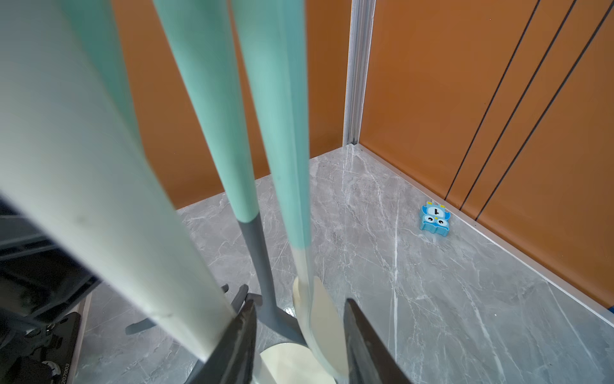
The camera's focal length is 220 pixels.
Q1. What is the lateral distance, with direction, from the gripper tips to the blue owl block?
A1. 27.9 cm to the right

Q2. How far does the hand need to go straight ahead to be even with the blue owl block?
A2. Around 31.4 cm

